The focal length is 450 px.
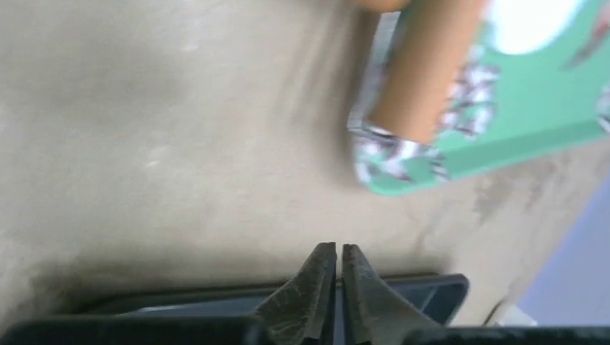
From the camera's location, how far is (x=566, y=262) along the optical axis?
58.8 cm

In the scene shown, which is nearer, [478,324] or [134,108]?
[134,108]

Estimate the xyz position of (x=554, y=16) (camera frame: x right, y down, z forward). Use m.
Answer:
(0.162, -0.101, 0.277)

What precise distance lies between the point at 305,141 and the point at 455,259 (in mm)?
241

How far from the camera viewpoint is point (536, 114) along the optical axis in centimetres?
33.5

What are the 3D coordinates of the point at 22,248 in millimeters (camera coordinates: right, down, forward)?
(-100, 27, 167)

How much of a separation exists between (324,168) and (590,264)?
20.27 inches

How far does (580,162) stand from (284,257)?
376mm

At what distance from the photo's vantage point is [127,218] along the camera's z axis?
7.27 inches

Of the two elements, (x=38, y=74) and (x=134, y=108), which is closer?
(x=38, y=74)

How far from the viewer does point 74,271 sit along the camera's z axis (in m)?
0.183

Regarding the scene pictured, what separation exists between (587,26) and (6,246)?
1.213 ft

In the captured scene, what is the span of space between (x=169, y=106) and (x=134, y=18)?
3.4cm

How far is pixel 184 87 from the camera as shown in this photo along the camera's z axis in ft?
0.557

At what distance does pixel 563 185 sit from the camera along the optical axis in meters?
0.464

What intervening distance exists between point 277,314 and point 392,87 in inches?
5.13

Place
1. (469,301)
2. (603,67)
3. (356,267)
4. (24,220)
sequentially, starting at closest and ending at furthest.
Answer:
1. (356,267)
2. (24,220)
3. (603,67)
4. (469,301)

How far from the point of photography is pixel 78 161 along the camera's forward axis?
0.162 m

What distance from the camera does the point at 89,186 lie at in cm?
16.9

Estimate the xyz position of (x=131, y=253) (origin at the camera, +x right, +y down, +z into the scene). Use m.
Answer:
(-0.072, 0.034, 0.194)

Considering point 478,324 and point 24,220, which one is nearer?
point 24,220

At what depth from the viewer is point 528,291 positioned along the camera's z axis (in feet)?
2.020

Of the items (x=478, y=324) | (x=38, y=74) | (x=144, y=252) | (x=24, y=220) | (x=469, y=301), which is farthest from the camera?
(x=478, y=324)
